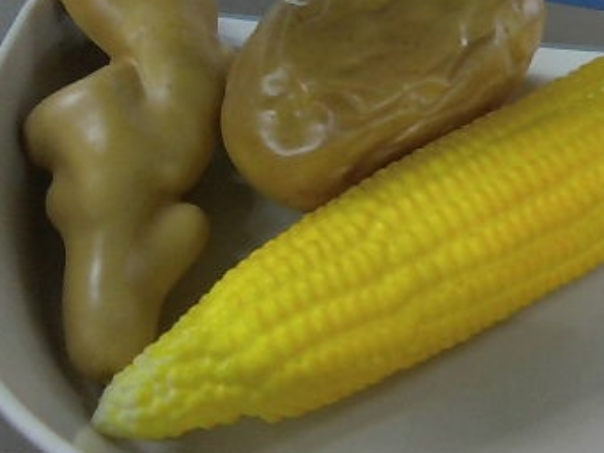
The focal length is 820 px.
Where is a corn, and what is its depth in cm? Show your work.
Location: (487, 232)
Endpoints: (409, 158), (499, 320)
Span in the image = √((499 − 409)² + (320 − 158)²) = 185 px
Actual span ≈ 4.3 cm
Depth = focal length × actual span / span in the image = 820 × 4.3 / 185 = 19.1 cm
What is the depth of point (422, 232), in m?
0.184
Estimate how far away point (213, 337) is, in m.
0.175
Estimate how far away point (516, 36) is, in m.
0.209
